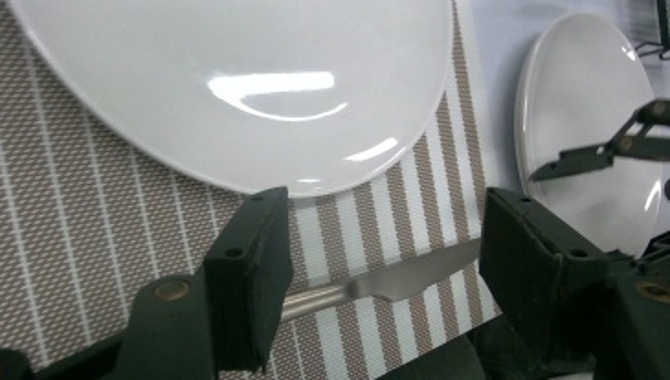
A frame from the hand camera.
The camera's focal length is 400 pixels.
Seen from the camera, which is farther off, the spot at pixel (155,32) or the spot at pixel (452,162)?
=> The spot at pixel (452,162)
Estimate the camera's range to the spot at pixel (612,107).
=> 0.335 m
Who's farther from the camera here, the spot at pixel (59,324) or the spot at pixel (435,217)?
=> The spot at pixel (435,217)
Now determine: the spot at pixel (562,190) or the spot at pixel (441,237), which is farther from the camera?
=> The spot at pixel (562,190)
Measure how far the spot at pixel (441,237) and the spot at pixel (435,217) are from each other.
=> 0.013 m
